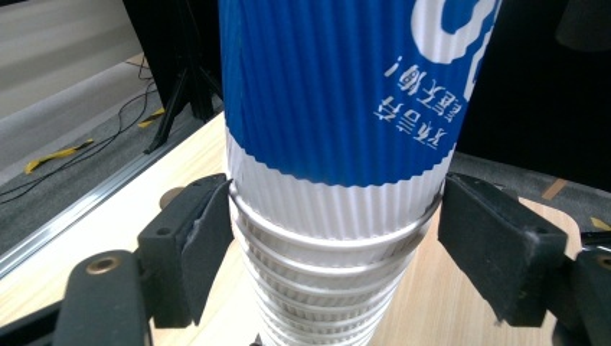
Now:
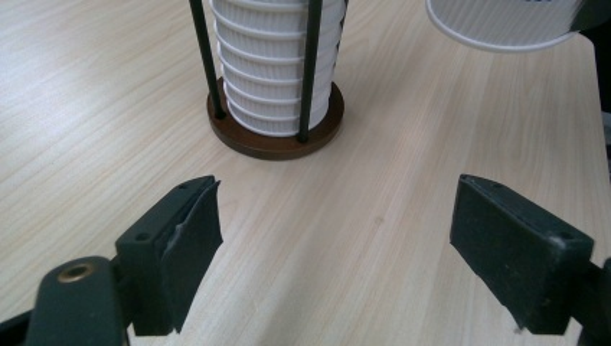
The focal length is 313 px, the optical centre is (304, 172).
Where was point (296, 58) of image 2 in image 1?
out of view
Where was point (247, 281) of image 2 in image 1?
out of view
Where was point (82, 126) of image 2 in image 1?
out of view
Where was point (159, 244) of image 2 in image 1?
on the gripper
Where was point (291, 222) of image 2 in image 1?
out of view
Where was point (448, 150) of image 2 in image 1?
out of view
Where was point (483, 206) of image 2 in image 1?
on the gripper
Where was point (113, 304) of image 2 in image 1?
on the gripper
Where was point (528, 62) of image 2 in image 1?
hidden
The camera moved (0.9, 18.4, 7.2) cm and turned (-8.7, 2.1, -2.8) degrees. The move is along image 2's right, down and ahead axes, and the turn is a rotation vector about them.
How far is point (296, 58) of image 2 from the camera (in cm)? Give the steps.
In image 1: out of view, so can't triangulate
Depth ~ 17.2 cm
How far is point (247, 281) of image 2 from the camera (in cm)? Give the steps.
In image 1: out of view, so can't triangulate
Depth ~ 17.0 cm
